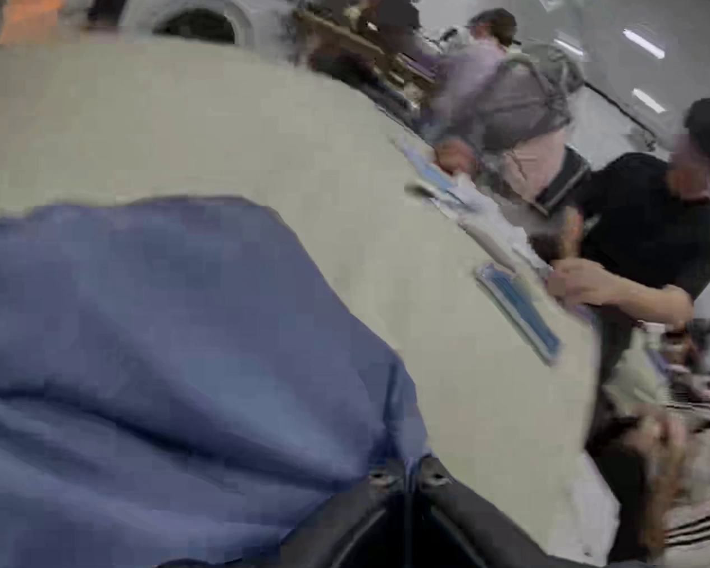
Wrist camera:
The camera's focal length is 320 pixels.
Q1. Camera distance of the point at (342,263)?
A1. The point at (342,263) sits about 23.7 cm away.

Q2. Determine whether the point at (329,182) is positioned at a distance of less than 72 cm from the camera.
A2. Yes.

Q3. In this picture, how far from the camera is the point at (626,289)?
A3. Roughly 42.9 cm.

Q4. 55 cm — is the point at (253,196) closer than that to the camera?
A4. Yes.

Q5. Estimate the distance from the camera to the point at (459,354).
A5. 23.5 cm from the camera.

